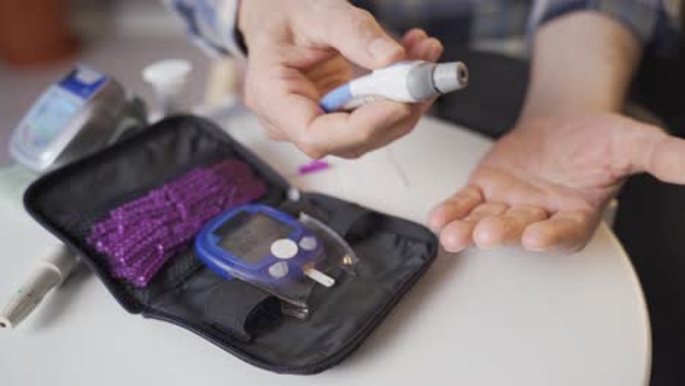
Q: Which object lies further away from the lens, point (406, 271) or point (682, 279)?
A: point (682, 279)
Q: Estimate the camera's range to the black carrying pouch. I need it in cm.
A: 47.8 centimeters
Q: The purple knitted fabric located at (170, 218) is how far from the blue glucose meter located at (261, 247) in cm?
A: 5.7 centimeters
